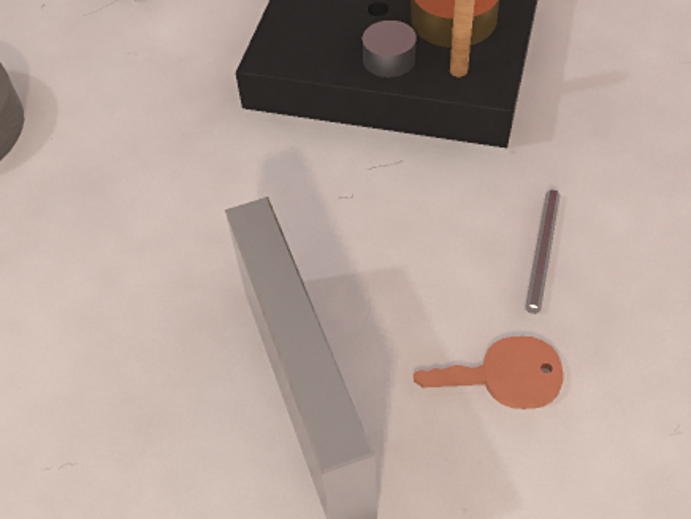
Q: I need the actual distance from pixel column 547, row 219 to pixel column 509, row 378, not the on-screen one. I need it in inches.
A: 3 inches
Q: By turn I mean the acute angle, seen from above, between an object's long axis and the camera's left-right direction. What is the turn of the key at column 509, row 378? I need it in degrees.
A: 2°
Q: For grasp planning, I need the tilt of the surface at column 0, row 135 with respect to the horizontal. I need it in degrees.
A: 90°
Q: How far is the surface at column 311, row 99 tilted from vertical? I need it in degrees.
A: 0°
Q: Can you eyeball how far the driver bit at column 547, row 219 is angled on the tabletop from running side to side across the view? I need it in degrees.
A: 75°
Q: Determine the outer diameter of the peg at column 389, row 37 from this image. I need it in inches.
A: 1 inch
